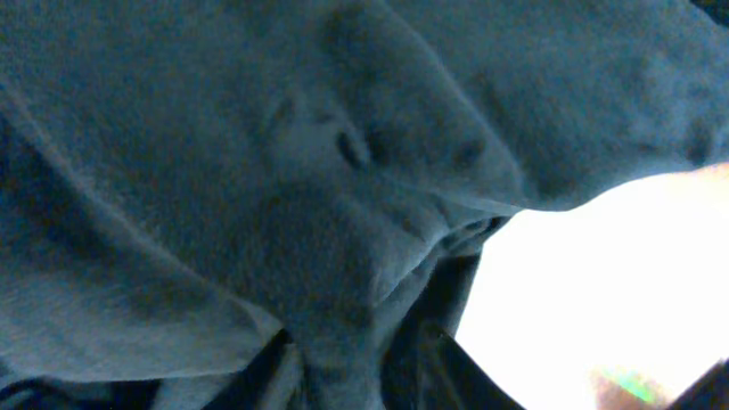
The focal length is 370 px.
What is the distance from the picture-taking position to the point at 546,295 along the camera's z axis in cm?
23.7

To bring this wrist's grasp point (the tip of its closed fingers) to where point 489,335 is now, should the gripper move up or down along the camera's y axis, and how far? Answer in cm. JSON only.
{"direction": "down", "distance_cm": 4.5}

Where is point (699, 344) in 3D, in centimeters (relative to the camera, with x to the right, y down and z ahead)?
(32.4, 13.5, 35.5)

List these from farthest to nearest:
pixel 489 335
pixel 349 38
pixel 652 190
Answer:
pixel 652 190 → pixel 489 335 → pixel 349 38

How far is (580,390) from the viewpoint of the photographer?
11.25 inches

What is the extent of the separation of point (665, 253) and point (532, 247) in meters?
0.151

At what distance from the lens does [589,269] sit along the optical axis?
24.9 cm

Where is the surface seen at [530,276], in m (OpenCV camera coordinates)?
(0.101, 0.043, 0.226)

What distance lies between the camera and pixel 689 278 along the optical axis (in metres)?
0.313

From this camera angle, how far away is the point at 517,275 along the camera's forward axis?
221mm

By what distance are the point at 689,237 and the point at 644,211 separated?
7.7 cm

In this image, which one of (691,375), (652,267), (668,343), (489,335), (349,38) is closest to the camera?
(349,38)

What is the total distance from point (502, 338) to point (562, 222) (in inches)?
3.18

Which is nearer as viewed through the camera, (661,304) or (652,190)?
(652,190)

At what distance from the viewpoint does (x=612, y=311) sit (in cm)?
27.5

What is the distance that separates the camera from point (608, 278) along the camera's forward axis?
262 millimetres

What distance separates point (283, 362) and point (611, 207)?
0.249 meters

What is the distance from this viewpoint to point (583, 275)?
248 mm

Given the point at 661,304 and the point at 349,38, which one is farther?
the point at 661,304

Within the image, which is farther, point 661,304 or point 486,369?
point 661,304

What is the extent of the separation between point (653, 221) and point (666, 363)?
0.545 feet

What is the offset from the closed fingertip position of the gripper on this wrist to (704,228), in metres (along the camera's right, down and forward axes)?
(0.280, -0.015, 0.206)

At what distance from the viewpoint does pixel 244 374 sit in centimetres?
6.5

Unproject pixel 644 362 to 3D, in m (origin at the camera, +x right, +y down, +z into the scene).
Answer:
(0.243, 0.137, 0.319)

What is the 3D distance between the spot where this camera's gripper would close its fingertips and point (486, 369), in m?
0.171

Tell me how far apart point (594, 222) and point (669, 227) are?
92 mm
